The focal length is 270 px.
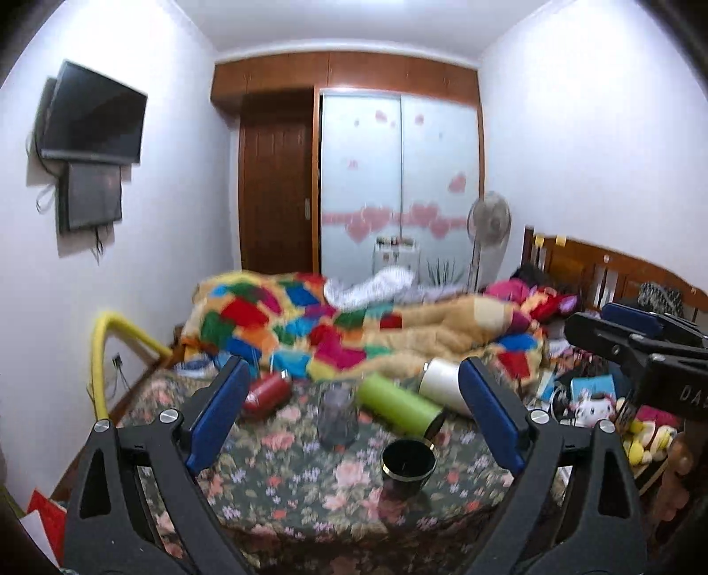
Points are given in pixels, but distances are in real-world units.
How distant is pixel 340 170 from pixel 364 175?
0.206 m

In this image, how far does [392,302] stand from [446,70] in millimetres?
2329

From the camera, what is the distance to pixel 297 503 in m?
0.288

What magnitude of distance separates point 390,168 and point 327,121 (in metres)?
0.691

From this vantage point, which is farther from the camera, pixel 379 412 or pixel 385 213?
pixel 385 213

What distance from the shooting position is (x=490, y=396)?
0.080m

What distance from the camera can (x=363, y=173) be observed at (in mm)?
2168

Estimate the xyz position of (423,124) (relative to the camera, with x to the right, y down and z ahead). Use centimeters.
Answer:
(60.5, -140.7, 204.0)

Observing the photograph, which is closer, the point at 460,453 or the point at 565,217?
the point at 460,453

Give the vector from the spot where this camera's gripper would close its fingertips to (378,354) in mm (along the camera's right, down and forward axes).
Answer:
(76, 182, 702)

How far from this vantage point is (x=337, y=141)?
208.1 centimetres

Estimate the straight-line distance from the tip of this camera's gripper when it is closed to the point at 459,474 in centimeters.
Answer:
36.4

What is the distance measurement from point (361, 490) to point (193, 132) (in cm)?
242.8

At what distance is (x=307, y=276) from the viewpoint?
139.0 cm

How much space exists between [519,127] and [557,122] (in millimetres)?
458

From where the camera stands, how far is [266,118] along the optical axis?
2.466 meters

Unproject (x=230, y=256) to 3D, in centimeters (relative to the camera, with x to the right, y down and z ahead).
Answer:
(-135.7, -31.3, 276.8)

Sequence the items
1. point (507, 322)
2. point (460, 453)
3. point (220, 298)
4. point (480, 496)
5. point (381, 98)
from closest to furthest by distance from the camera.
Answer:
point (480, 496) → point (460, 453) → point (507, 322) → point (220, 298) → point (381, 98)

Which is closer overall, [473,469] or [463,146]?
[473,469]

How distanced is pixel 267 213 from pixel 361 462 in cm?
278.0

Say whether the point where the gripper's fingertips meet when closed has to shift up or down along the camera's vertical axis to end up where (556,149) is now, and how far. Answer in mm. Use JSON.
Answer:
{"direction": "up", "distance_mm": 860}

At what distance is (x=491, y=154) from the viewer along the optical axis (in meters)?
1.989

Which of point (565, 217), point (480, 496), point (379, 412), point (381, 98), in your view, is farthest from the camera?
point (381, 98)

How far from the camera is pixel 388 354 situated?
0.810 meters

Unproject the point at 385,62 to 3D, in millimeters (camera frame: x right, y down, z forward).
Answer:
(274, -1982, 1811)

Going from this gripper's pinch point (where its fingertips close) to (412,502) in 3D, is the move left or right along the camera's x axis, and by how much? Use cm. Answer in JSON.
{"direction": "right", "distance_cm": 8.3}

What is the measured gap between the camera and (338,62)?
179.7 centimetres
